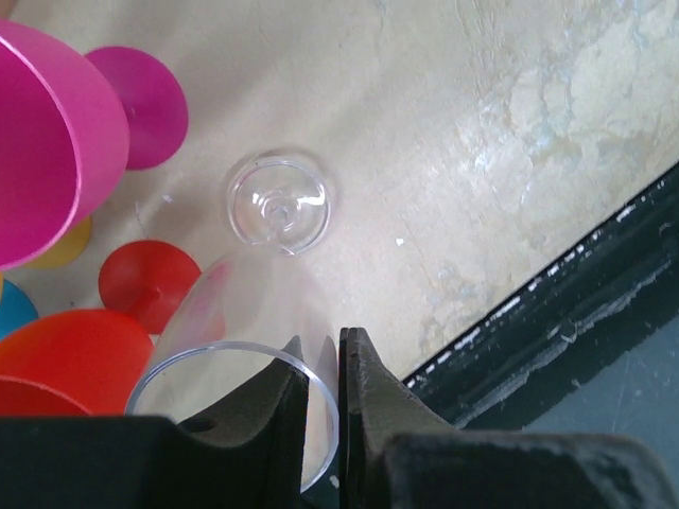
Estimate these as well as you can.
When the surface at (70, 248) and the surface at (366, 375) are compared by distance to the camera, the closer is the surface at (366, 375).
From where the picture was taken, the surface at (166, 354) is about 116mm away.
Along the camera's viewing axis, the surface at (157, 292) is 334mm out.
The camera's distance to the surface at (228, 48) comes out to 285mm.
Ranking the surface at (299, 408) and the surface at (602, 368) by depth, the farther comes out as the surface at (602, 368).
The surface at (228, 48) lies at a distance from the surface at (157, 292) of about 174mm.
